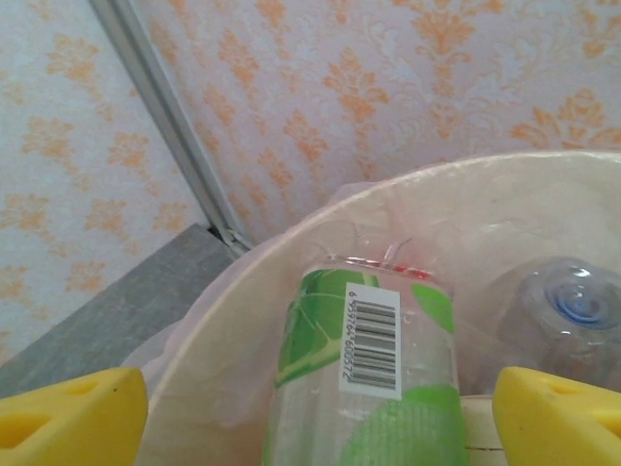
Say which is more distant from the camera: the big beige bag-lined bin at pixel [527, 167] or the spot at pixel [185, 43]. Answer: the spot at pixel [185, 43]
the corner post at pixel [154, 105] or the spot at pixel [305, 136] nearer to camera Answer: the spot at pixel [305, 136]
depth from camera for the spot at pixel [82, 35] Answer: approx. 47.0 cm
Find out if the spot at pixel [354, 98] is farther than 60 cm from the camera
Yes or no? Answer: no
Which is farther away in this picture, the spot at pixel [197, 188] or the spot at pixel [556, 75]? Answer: the spot at pixel [197, 188]
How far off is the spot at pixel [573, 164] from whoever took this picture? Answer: approx. 16.9 cm
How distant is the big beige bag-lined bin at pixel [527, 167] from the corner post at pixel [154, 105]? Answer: approx. 48.5 cm
